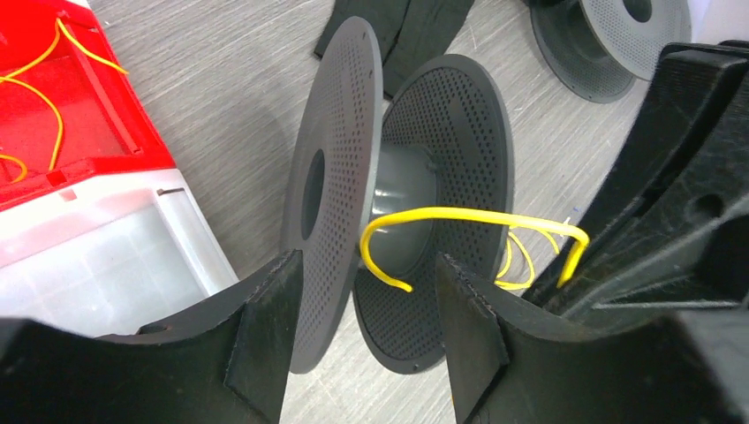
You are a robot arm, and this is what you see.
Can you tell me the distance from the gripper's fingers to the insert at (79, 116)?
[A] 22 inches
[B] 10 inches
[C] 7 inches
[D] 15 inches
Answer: [B]
